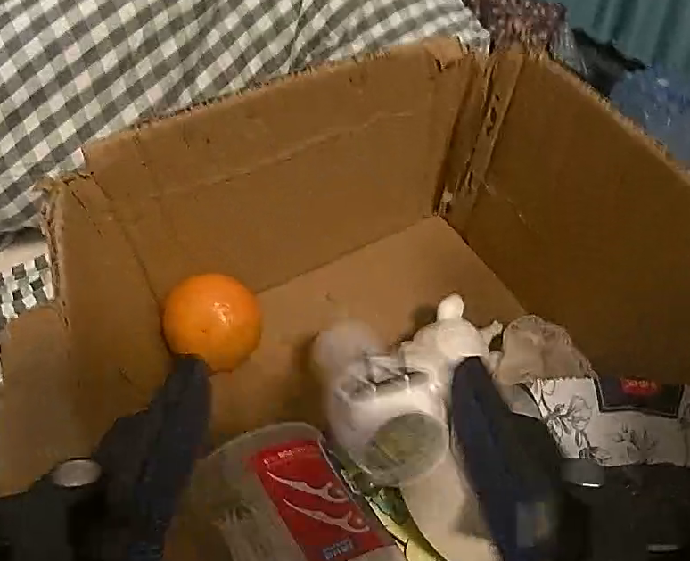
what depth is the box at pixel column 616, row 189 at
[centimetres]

25.1 cm, roughly.

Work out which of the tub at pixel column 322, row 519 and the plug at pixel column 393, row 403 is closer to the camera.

The tub is closer to the camera.

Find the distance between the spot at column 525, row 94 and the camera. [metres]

The depth is 0.284 m.

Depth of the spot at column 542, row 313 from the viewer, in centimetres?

The depth is 32.9 cm.

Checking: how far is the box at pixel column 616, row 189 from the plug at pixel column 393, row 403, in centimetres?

Just about 15.6 cm.

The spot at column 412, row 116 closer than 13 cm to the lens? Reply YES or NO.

NO

